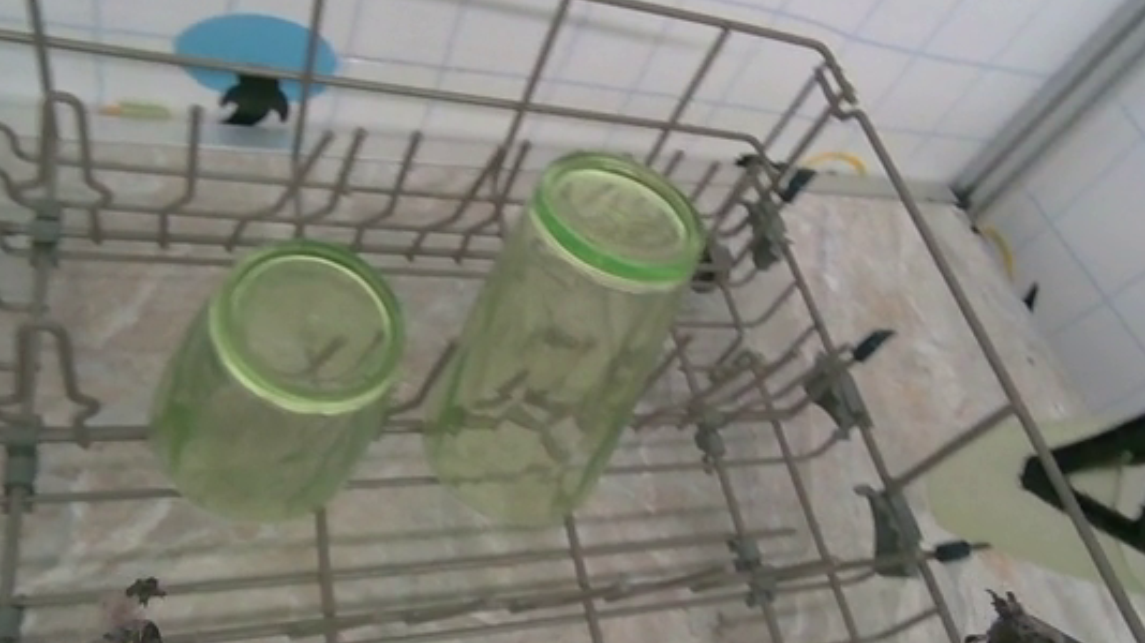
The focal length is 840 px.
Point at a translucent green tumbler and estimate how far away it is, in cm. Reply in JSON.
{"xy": [277, 380], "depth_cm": 25.9}
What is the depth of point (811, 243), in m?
0.62
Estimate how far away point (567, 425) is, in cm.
31.6
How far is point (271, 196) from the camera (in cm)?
47.0
